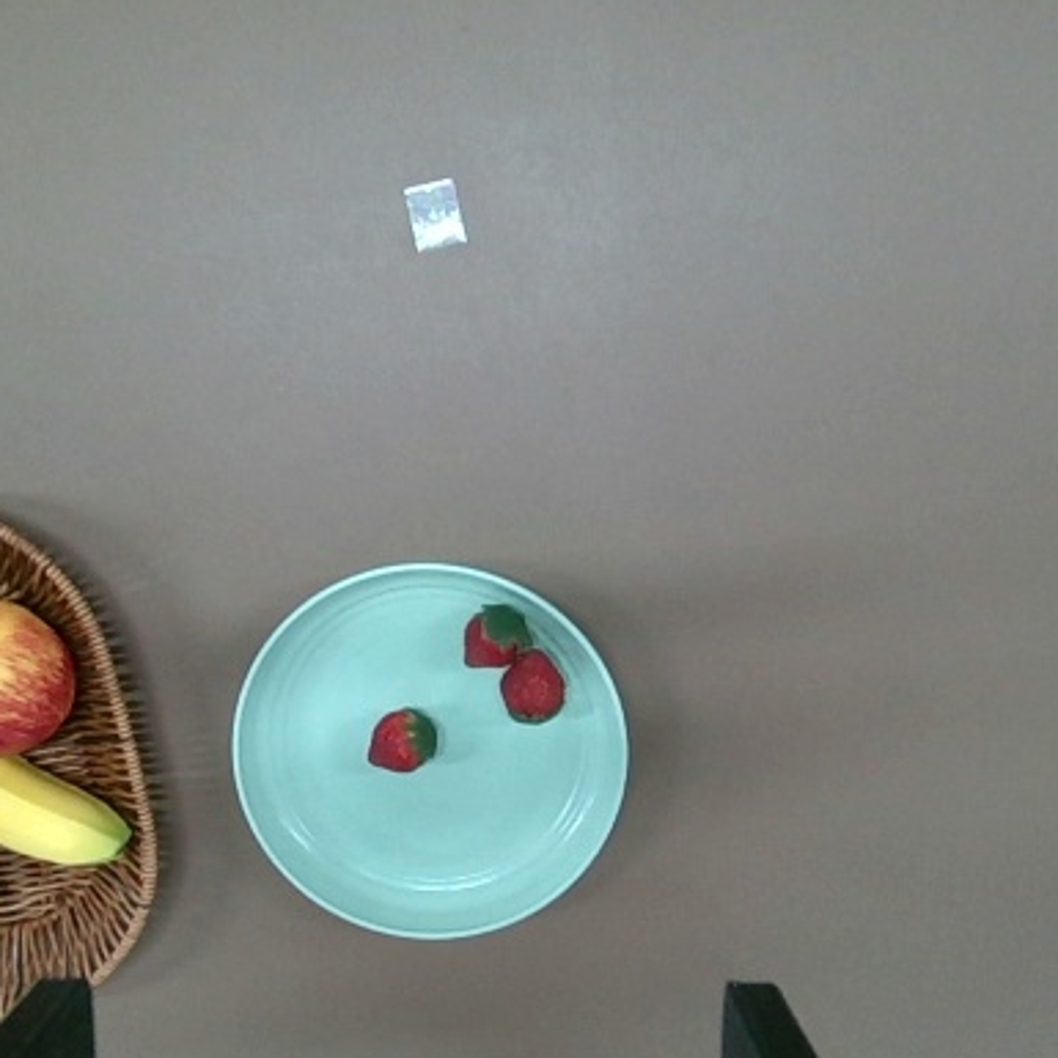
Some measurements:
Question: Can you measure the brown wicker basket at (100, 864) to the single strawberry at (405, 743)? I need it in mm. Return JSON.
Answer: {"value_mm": 181}

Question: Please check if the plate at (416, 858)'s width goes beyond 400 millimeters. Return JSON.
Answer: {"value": false}

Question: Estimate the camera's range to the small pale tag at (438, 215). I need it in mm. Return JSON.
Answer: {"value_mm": 506}

